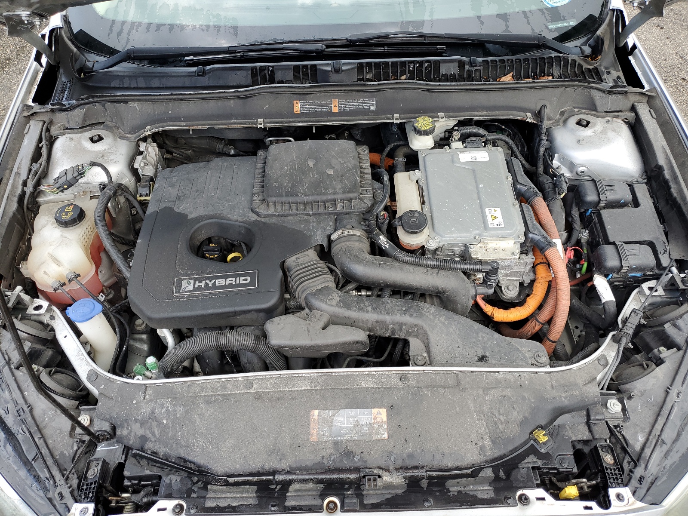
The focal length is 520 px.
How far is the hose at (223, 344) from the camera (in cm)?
98.8
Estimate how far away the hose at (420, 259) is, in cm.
101.7
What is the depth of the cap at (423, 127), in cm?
118.8
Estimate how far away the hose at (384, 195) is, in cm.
110.8
